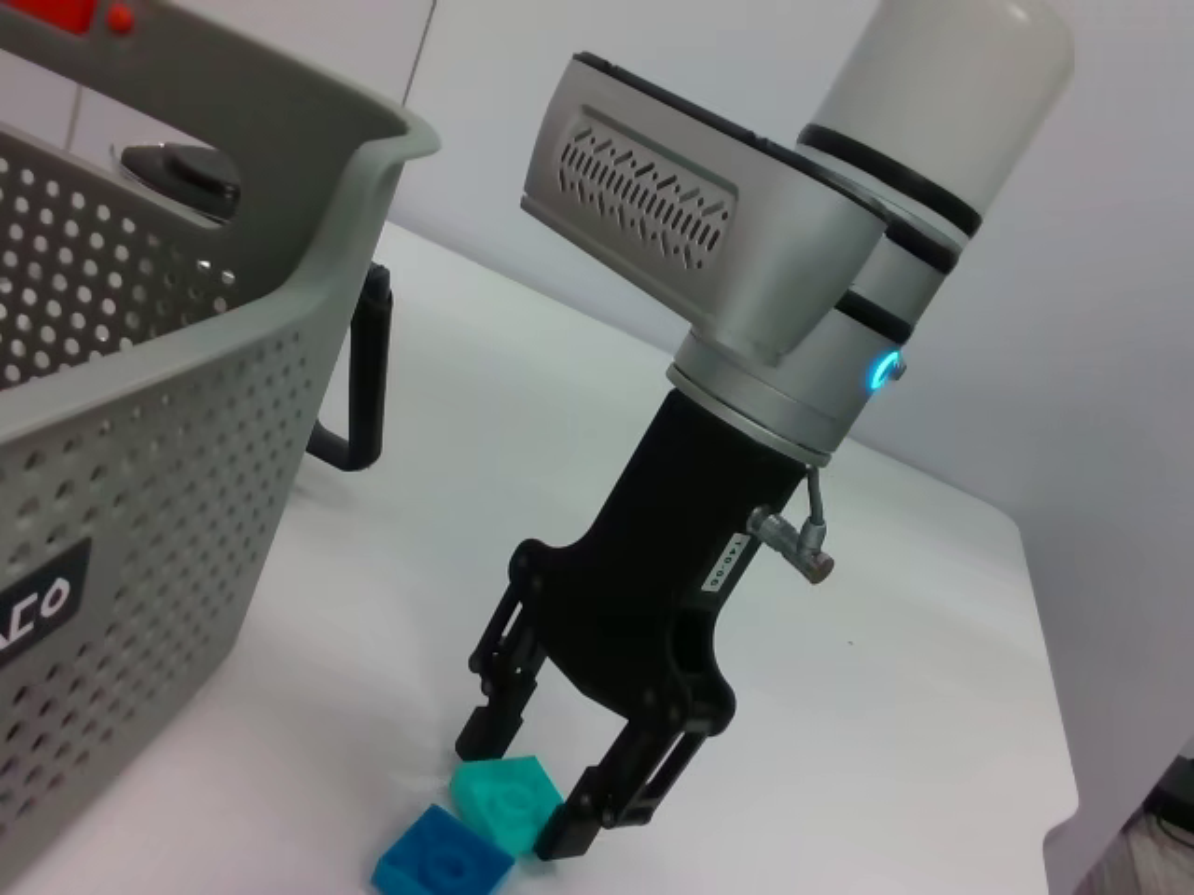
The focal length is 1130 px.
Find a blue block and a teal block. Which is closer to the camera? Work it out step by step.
Blue block: pixel (437, 858), depth ≈ 33.7 cm
Teal block: pixel (508, 797), depth ≈ 37.1 cm
Compare the depths: 33.7 < 37.1
Closer: blue block
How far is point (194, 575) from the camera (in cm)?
30.5
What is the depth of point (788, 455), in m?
0.30
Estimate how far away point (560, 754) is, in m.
0.42
